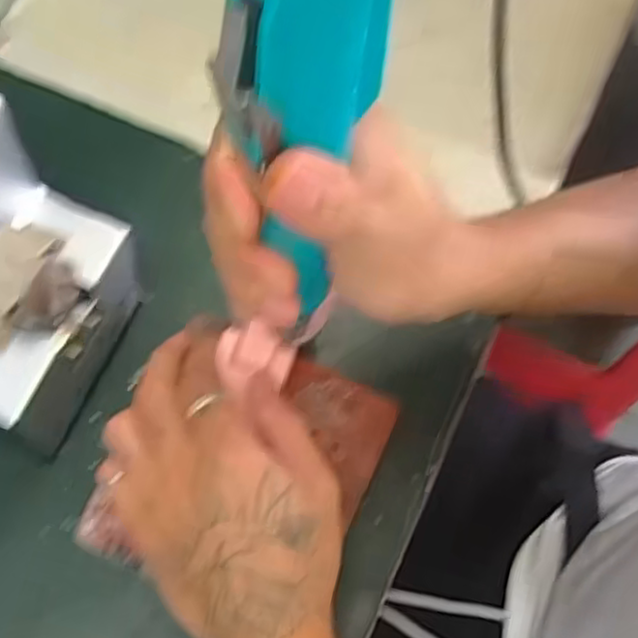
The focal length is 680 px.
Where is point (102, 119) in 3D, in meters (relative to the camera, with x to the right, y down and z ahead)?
(-0.150, -0.128, 0.480)

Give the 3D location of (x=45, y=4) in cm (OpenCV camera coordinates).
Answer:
(-19.9, -21.6, 51.8)

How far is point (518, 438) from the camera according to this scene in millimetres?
610

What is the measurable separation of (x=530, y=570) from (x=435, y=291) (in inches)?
11.02

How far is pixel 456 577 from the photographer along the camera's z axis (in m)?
0.631

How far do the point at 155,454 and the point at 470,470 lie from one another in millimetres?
394

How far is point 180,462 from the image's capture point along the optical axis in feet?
0.970

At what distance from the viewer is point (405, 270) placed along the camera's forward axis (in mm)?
280

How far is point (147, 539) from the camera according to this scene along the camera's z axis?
293mm

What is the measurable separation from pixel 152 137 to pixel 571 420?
408 mm

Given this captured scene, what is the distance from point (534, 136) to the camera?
519 millimetres

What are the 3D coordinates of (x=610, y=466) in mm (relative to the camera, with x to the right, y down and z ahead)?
(218, 120, 544)

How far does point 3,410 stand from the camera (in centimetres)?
31.3

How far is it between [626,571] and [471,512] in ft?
0.845

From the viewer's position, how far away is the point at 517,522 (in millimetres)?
627

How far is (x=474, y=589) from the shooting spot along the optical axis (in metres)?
0.628
